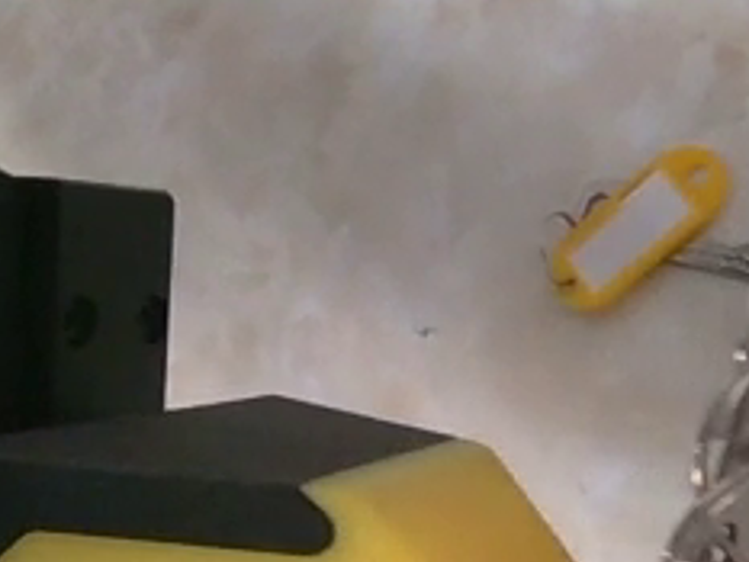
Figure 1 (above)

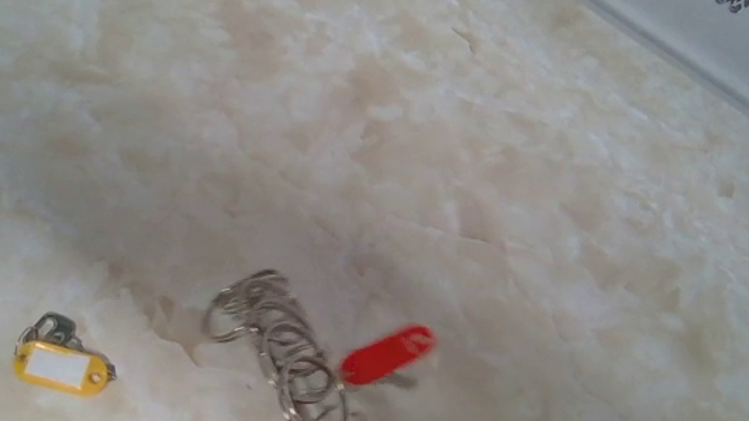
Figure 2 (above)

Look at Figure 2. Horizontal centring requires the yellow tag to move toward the right.
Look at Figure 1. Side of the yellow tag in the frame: right.
